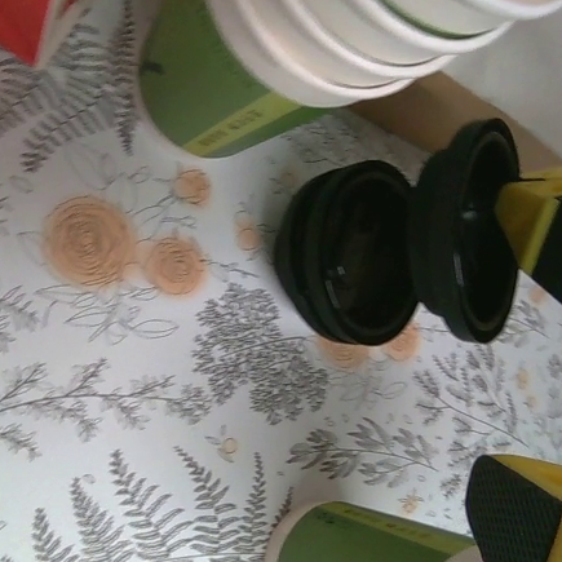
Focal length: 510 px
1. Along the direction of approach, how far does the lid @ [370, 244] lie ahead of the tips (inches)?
Around 7.2 inches forward.
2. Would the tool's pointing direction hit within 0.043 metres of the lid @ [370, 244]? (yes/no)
no
